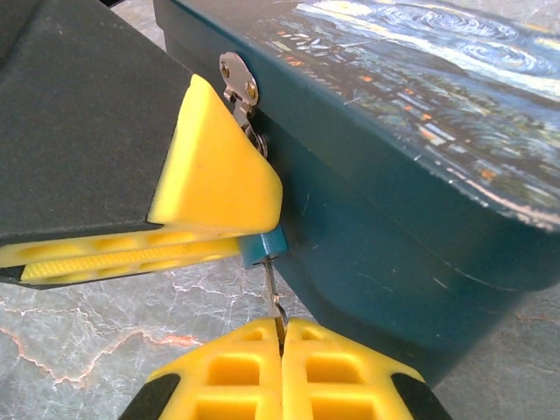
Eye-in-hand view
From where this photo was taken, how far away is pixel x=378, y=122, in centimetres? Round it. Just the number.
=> 6
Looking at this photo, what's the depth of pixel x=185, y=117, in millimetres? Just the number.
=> 72
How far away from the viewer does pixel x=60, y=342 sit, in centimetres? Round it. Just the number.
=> 21
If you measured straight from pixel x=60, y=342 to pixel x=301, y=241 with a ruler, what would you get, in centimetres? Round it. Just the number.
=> 19
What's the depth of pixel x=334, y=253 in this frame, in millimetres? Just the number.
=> 101
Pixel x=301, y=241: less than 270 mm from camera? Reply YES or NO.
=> YES
